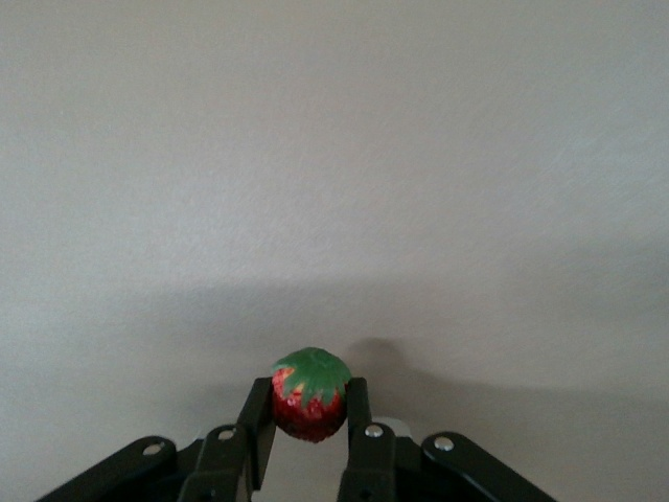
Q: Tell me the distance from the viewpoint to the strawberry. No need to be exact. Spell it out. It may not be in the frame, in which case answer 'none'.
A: One hundred thirty-seven millimetres
